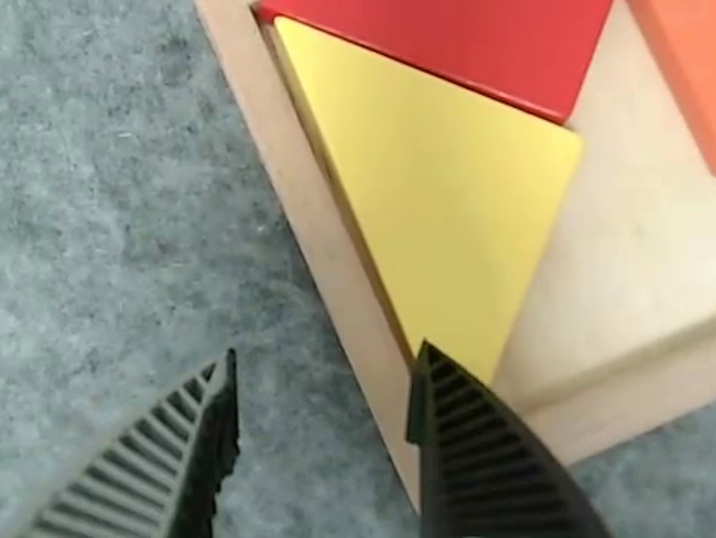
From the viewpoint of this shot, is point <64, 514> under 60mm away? no
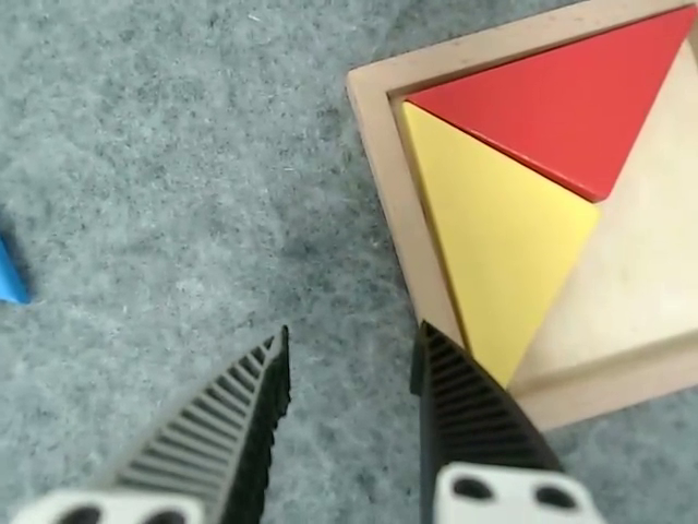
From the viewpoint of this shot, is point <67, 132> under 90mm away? no
